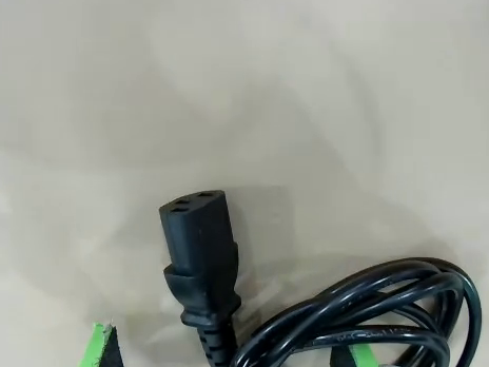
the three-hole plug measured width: 2.3 cm
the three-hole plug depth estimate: 11.1 cm
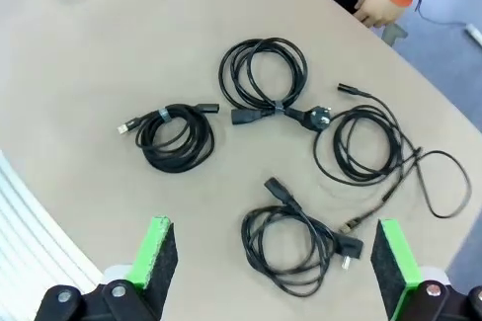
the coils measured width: 11.8 cm
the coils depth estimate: 52.1 cm
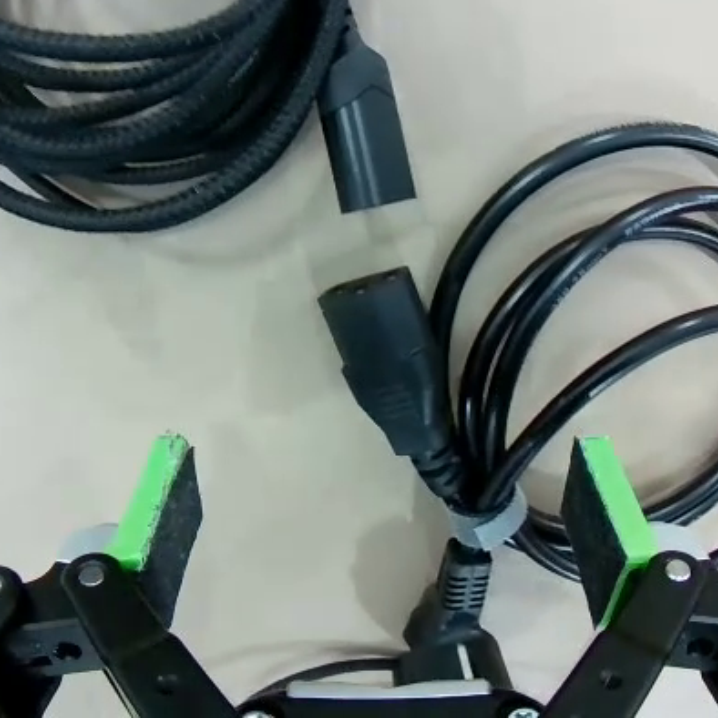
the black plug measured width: 2.3 cm
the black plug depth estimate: 15.4 cm
